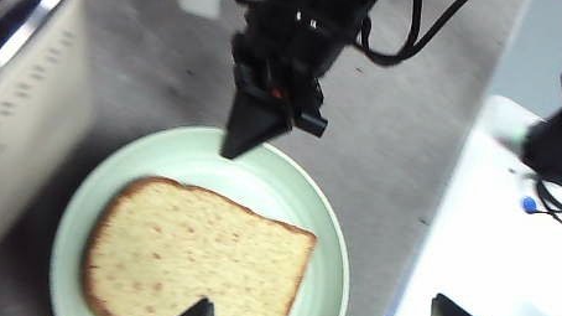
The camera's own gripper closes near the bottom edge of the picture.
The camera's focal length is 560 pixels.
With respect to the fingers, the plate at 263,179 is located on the left.
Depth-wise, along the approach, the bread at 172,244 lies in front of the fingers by 26.9 centimeters.
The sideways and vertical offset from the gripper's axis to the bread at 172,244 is 11.3 centimeters left and 12.3 centimeters down.
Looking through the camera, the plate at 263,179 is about 48.0 centimeters away.
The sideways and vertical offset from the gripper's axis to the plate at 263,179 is 5.3 centimeters left and 9.9 centimeters down.
